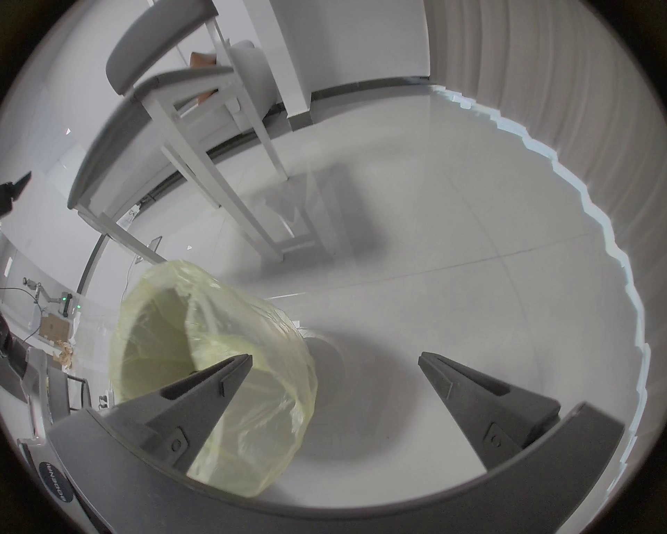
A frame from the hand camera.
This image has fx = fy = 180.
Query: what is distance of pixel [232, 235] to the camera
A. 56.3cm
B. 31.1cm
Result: A. 56.3cm
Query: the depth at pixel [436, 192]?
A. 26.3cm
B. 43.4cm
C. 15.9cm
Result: B. 43.4cm
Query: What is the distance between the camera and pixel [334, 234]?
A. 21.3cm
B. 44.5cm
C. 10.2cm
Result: B. 44.5cm
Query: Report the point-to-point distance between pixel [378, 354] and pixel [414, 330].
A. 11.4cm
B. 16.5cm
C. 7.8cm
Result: C. 7.8cm
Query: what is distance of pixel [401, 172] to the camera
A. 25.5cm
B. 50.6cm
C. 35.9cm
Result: B. 50.6cm
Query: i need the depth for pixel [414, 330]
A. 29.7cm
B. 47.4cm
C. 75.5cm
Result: A. 29.7cm
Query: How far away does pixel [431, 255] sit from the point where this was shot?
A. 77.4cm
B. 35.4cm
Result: B. 35.4cm
